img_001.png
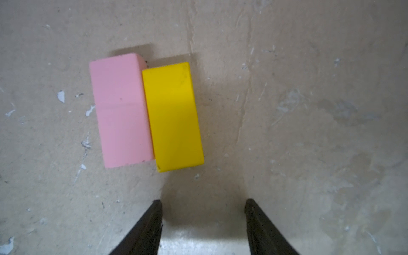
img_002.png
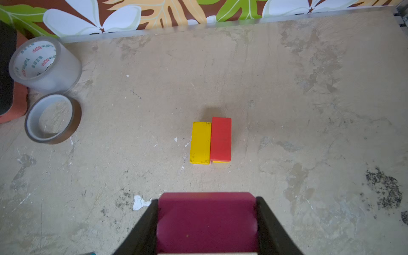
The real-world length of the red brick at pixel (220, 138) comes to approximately 6 centimeters.
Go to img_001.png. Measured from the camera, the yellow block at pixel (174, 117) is 9 centimeters away.
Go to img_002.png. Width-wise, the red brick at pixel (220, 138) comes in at 3 centimeters.
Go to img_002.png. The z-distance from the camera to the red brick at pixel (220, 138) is 21 centimeters.
